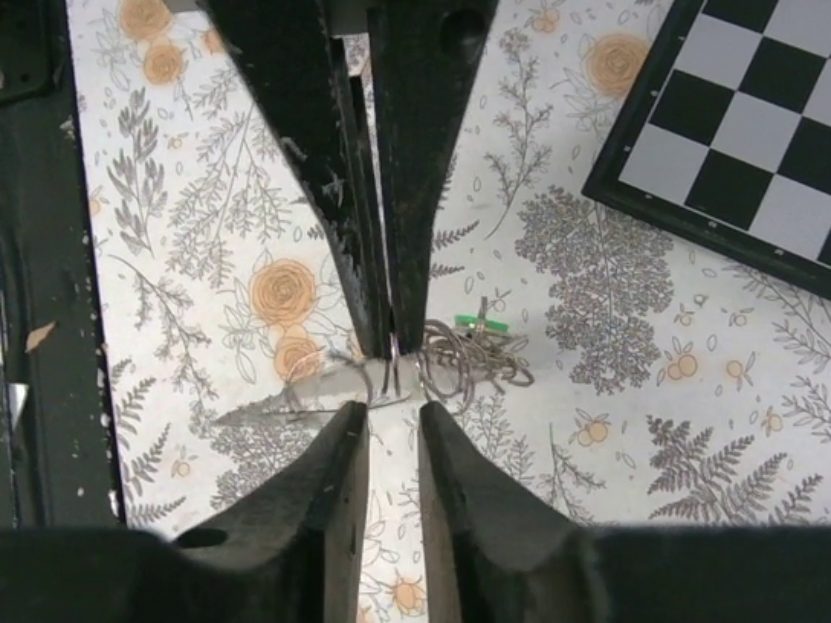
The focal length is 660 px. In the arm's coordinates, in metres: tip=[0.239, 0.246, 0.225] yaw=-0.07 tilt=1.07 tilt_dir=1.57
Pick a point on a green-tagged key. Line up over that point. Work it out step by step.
Green-tagged key: pixel (488, 322)
Where the gripper would land: (448, 442)
Error right in the picture ≈ 0.023 m
Error up in the picture ≈ 0.066 m
Picture right, in the arm's axes = (cos(yaw), sin(yaw)) = (cos(-0.07), sin(-0.07)) = (0.998, -0.070)
Picture up, in the arm's axes = (-sin(yaw), cos(yaw)) = (0.070, 0.998)
Move = error right × picture right + error up × picture up = 0.023 × (0.998, -0.070) + 0.066 × (0.070, 0.998) = (0.028, 0.064) m
Goal = tip + move = (0.239, 0.246) + (0.028, 0.064) = (0.267, 0.310) m
Distance to move = √(0.028² + 0.064²) = 0.070 m
Already lined up (within 0.02 m)? 0.070 ≥ 0.02, so no
